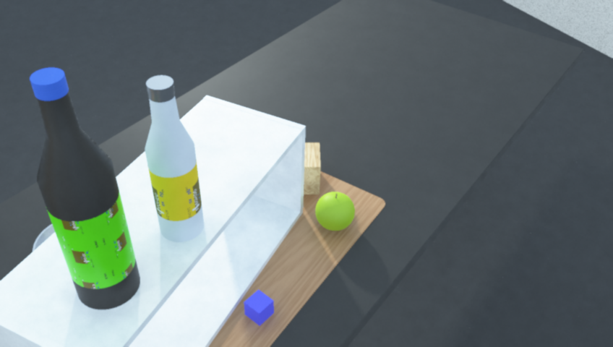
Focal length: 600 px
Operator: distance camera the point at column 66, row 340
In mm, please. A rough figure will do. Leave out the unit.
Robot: 687
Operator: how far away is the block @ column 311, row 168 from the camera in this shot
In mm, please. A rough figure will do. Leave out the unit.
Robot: 1136
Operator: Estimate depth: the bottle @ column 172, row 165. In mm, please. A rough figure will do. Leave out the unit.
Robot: 719
